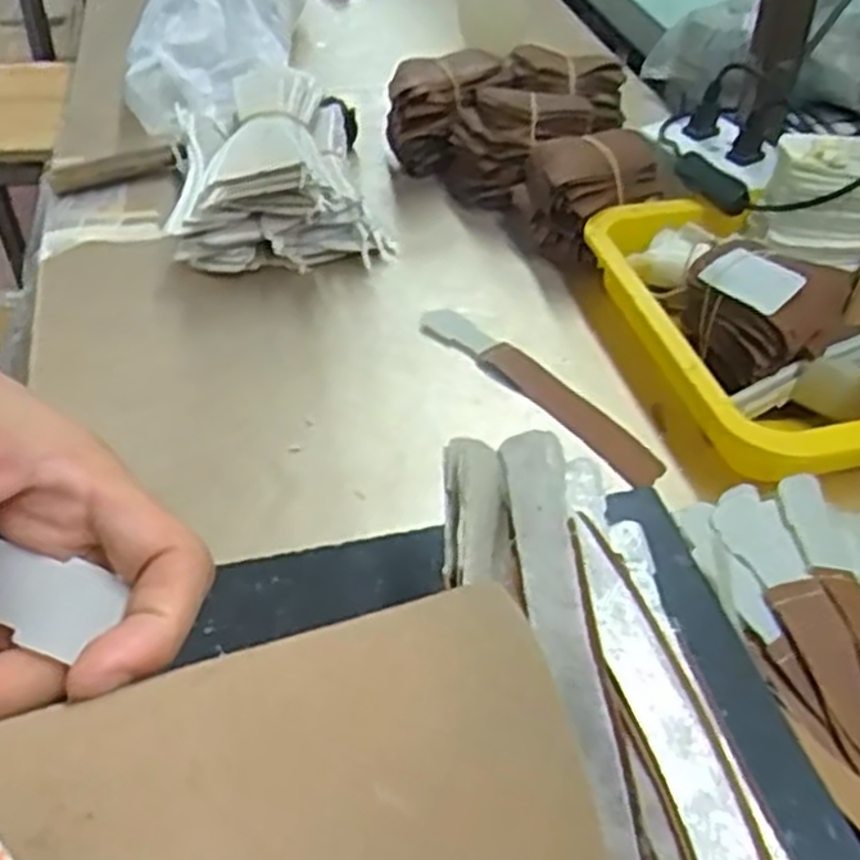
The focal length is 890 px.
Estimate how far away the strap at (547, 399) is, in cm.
52.9
